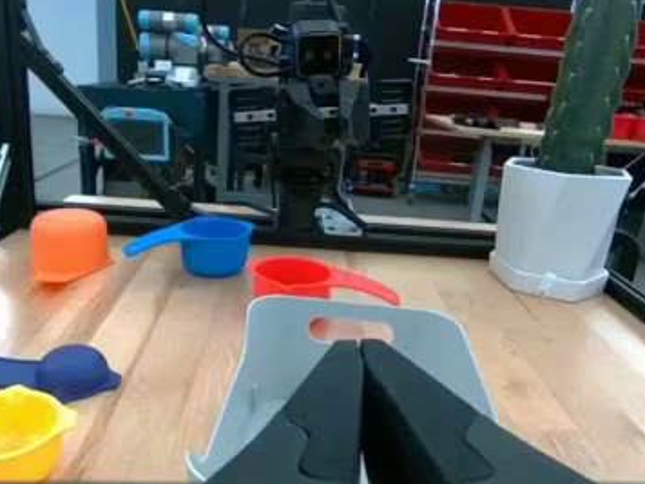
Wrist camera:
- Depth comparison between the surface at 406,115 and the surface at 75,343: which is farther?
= surface at 406,115
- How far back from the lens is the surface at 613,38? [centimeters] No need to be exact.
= 61
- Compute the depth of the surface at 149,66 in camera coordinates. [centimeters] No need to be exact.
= 268
